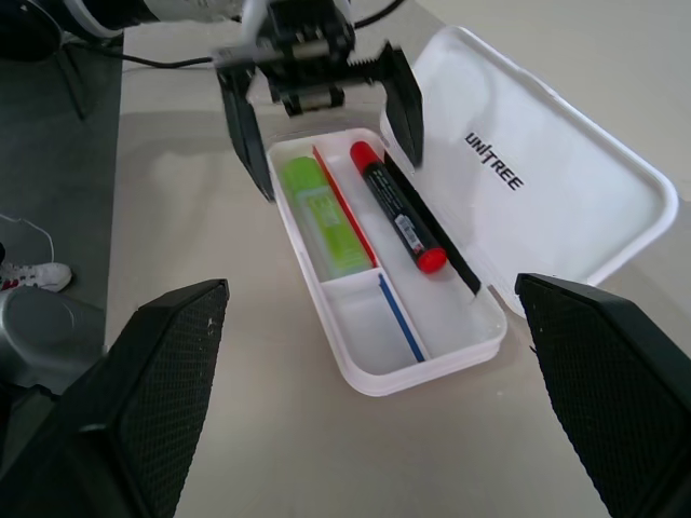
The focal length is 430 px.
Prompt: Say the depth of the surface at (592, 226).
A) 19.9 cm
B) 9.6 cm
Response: A)

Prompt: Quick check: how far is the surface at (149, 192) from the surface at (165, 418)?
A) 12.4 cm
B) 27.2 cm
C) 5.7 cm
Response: B)

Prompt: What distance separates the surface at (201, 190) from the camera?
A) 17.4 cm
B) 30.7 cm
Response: B)

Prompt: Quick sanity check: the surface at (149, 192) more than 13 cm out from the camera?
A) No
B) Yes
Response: B)

